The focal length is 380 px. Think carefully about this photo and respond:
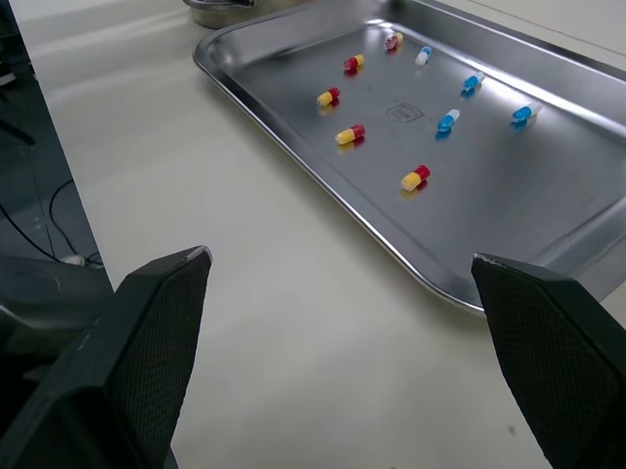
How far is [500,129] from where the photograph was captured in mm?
252

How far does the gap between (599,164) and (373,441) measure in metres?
0.209

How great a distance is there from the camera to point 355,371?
6.04 inches

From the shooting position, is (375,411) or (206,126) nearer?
(375,411)

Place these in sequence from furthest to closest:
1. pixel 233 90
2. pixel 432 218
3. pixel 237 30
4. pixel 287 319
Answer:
pixel 237 30
pixel 233 90
pixel 432 218
pixel 287 319

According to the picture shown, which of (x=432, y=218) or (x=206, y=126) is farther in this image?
(x=206, y=126)

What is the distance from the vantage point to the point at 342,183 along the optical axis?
0.191 metres

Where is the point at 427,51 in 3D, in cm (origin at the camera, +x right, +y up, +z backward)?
(9.4, 15.4, -31.5)

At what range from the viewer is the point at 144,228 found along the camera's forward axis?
0.211 meters

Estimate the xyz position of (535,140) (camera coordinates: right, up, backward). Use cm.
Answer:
(14.2, 6.2, -24.3)

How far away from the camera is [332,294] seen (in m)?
0.178

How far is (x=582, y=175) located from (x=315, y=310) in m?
0.177

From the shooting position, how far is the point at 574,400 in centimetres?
6.4

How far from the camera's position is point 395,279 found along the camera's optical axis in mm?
181

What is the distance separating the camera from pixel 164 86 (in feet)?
1.039

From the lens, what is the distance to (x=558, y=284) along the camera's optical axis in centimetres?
7.3

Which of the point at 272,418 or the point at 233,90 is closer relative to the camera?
the point at 272,418

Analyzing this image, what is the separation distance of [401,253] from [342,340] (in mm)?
45

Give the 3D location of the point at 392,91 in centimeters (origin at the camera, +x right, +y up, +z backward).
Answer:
(5.9, 11.0, -29.0)

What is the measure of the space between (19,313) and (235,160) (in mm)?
219

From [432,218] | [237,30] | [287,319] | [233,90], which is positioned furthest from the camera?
[237,30]

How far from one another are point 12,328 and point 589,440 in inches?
14.49

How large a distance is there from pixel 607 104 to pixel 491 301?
0.239m
